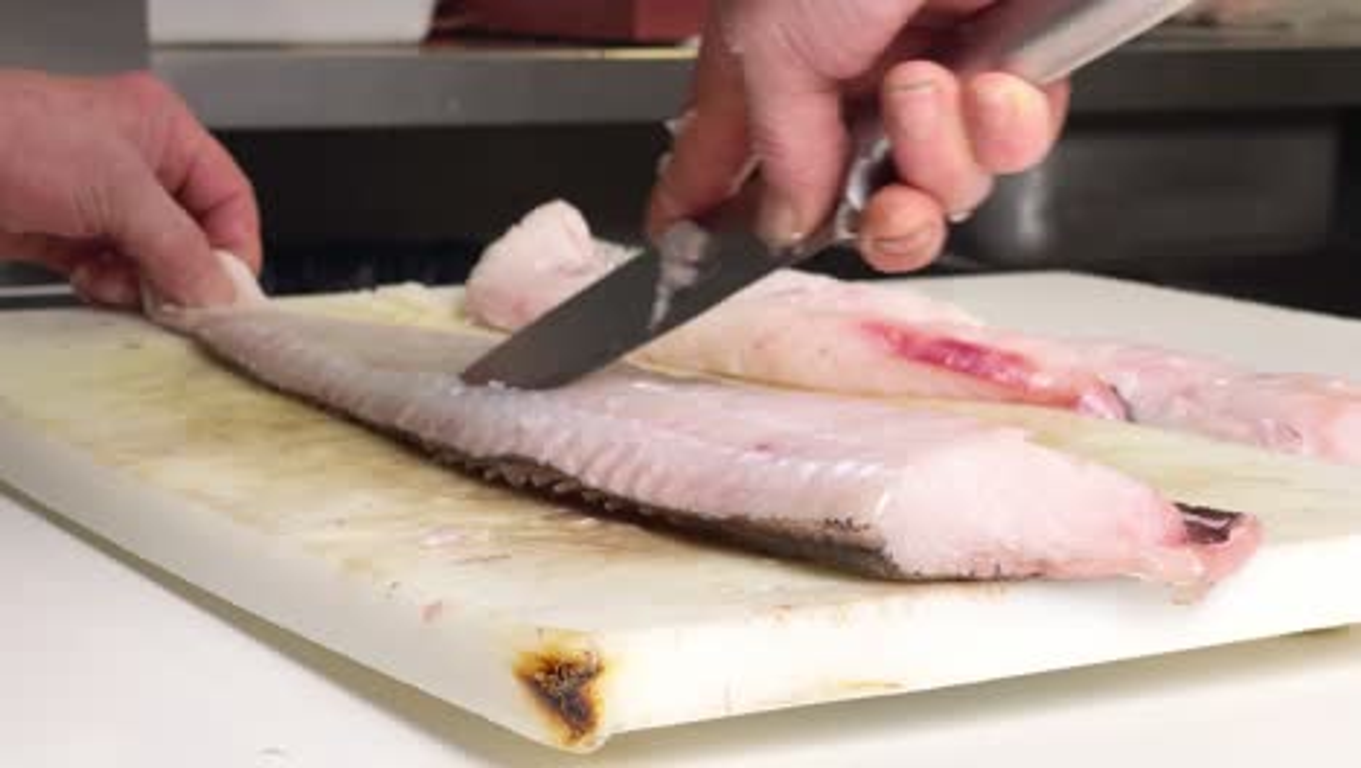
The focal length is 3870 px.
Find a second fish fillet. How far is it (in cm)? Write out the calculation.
Position in the image: (751, 464)
Edges: (158, 315), (1240, 560)
Span in the image = √((1240 − 158)² + (560 − 315)²) = 1109 px
Physical span ≈ 42.0 cm
Depth = focal length × physical span ÷ span in the image = 3870 × 42.0 ÷ 1109 = 146.6 cm
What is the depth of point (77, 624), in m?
1.478
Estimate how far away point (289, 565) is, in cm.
146.0
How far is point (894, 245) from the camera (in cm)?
153.4
